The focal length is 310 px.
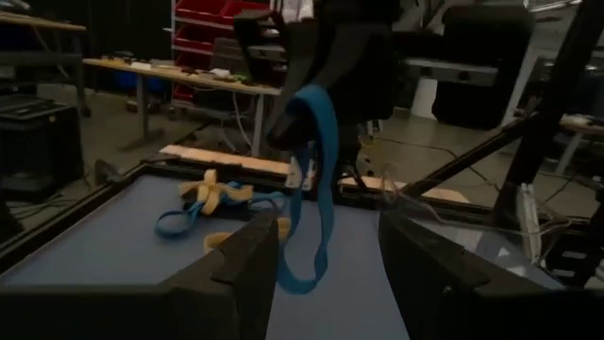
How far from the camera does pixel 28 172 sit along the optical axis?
1.825m

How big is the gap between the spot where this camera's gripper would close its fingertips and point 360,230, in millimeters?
435

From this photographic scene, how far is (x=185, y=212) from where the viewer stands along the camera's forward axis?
0.470 m

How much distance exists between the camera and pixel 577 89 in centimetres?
50.5

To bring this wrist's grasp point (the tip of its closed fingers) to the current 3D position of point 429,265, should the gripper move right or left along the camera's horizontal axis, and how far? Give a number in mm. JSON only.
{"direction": "right", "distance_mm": 20}

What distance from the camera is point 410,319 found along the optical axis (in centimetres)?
8.3

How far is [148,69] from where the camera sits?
2.579 m

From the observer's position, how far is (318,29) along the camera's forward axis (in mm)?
176

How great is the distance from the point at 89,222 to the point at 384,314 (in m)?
0.420

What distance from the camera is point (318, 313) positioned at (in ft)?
1.130

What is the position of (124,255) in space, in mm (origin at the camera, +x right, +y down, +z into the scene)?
(-227, 104, 383)

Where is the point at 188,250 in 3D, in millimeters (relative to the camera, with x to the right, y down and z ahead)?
(-156, 105, 409)

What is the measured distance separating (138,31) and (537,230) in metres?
4.122

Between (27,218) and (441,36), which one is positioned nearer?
(441,36)

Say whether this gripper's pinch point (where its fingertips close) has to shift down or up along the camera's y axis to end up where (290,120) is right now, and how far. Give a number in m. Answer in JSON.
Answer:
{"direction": "up", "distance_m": 0.045}

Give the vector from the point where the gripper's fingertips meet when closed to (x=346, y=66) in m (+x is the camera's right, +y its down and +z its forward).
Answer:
(0.012, -0.075, 0.052)

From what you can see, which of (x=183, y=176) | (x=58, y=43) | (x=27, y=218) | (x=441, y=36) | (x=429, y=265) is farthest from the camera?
(x=58, y=43)

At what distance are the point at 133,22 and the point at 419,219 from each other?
13.271 ft

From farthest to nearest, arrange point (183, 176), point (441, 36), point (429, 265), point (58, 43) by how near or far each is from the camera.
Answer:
point (58, 43), point (183, 176), point (441, 36), point (429, 265)

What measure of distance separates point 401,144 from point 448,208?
138.45 inches

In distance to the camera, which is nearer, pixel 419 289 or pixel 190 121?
pixel 419 289

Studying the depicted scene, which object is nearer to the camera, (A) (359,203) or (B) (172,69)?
(A) (359,203)

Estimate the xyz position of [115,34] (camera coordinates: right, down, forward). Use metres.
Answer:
(-2.171, -1.593, 3.484)

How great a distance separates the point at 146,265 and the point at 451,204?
58.0 centimetres

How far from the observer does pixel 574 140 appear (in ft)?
12.457

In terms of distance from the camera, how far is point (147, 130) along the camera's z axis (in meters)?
3.180

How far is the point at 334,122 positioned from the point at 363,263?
33.2 cm
